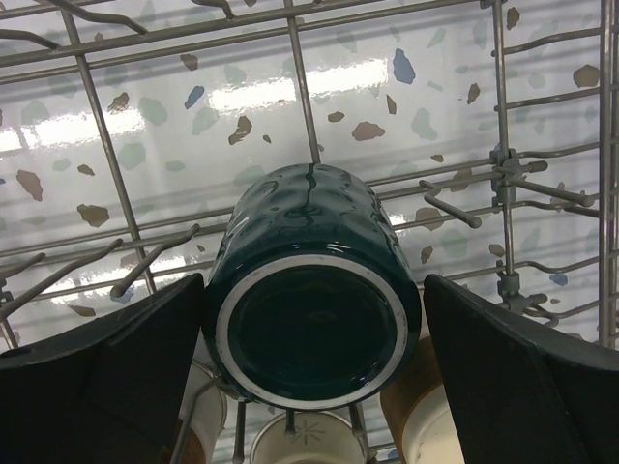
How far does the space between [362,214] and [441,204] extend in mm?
121

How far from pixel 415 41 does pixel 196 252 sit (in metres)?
0.20

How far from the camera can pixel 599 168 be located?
249 millimetres

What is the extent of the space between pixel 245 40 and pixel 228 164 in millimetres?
75

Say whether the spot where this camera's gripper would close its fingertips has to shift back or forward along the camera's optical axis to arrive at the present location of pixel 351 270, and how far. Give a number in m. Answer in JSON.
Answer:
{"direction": "back", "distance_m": 0.026}

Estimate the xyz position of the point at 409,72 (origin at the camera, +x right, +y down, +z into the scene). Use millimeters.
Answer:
(58, -104, 237)

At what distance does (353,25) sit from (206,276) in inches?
7.34

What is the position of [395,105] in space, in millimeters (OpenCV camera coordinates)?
(50, -84, 242)

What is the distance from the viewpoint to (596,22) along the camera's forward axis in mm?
239

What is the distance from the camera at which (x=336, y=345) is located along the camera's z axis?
0.14m

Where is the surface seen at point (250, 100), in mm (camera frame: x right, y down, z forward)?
(-41, -85, 234)

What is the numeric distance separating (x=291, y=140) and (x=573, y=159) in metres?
0.20

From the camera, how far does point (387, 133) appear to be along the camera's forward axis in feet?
0.81

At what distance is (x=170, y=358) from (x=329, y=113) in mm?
178

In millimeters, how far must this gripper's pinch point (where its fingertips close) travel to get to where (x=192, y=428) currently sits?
103

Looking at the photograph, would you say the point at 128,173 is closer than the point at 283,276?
No

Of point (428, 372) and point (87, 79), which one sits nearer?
point (428, 372)

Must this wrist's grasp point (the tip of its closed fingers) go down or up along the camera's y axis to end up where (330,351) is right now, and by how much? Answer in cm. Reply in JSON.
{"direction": "down", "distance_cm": 2.3}

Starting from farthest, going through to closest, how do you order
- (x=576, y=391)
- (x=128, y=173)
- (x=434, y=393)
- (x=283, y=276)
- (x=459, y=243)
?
1. (x=459, y=243)
2. (x=128, y=173)
3. (x=434, y=393)
4. (x=283, y=276)
5. (x=576, y=391)

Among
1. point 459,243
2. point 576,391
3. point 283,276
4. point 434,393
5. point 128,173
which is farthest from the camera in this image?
point 459,243

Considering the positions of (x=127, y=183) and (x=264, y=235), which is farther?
(x=127, y=183)

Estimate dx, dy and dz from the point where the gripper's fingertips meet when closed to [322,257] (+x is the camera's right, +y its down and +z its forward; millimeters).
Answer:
(3, -12, -28)

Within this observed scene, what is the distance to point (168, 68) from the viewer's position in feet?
0.74

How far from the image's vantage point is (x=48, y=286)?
25.4 cm

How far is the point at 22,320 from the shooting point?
259 mm

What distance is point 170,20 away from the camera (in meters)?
0.22

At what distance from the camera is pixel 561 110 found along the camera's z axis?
252 millimetres
